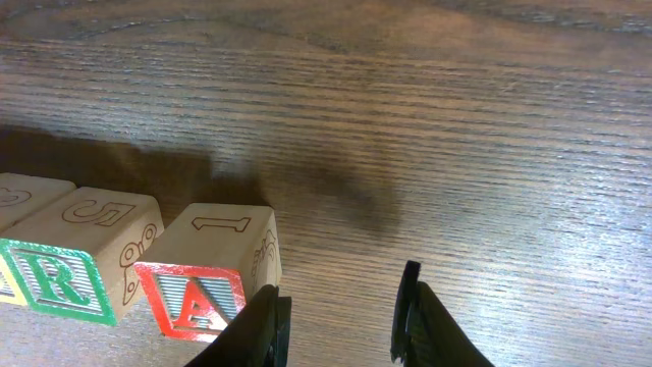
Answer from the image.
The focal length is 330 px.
Taking depth into account, what's the distance between the point at (366, 244) and the point at (626, 341), in cm? 9.5
Taking depth into account, what's the distance between the point at (235, 14) and the point at (347, 233), in cm? 7.1
Taking depth into account, what's the distance between the point at (418, 258) and the point at (362, 140), in cm? 4.5
